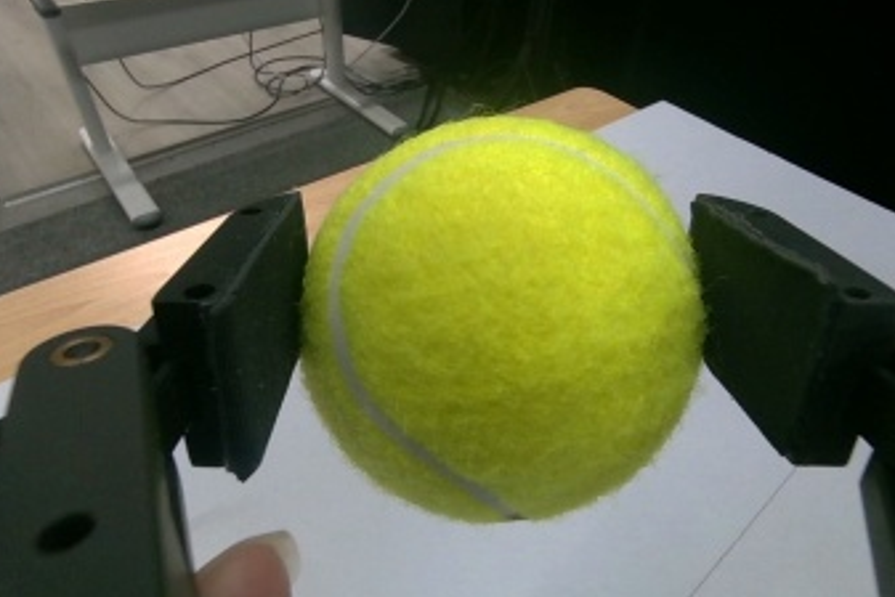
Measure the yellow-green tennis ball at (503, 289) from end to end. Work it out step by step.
Physical size ~ 6.7 cm
Edges: (503, 118), (503, 518)
Size in the image = 518 - 118 = 400 px
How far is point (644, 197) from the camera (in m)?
0.098
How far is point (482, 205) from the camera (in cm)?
8.8
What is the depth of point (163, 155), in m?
1.674
